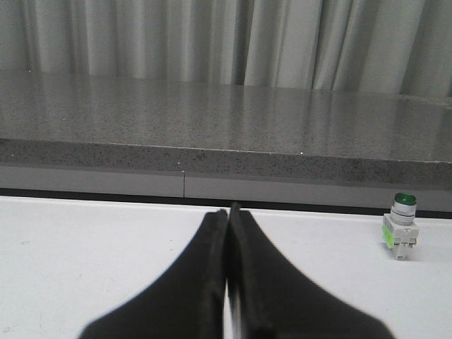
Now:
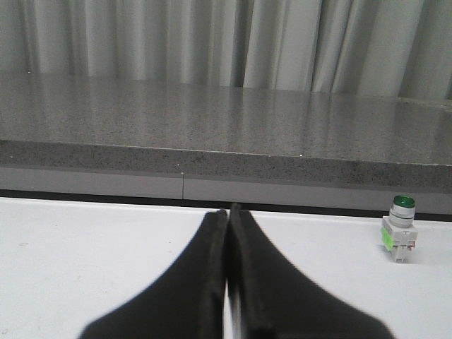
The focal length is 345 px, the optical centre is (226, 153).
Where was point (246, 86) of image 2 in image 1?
[246, 84]
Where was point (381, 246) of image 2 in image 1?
[382, 244]
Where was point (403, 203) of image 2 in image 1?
[404, 201]
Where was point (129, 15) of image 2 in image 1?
[129, 13]
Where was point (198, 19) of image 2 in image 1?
[198, 17]
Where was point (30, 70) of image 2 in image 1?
[30, 70]
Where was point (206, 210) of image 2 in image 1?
[207, 209]
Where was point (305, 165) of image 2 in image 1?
[306, 163]
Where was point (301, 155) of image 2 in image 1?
[301, 153]
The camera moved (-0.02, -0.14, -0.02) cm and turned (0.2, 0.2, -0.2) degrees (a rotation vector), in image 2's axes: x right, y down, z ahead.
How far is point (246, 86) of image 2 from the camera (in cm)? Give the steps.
In image 1: (246, 84)
Lens distortion: small
Without the rotation = (246, 84) rotated by (-0.2, -0.2, 0.2) degrees = (245, 85)
Disparity in x = 245 - 246 = -1 px, too small to triangulate
Depth: about 110.6 cm
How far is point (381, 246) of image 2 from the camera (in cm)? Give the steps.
In image 1: (382, 244)
Lens distortion: small
Without the rotation = (382, 244) rotated by (-0.2, -0.2, 0.2) degrees = (380, 246)
Disparity in x = 380 - 381 = -1 px, too small to triangulate
Depth: about 47.5 cm
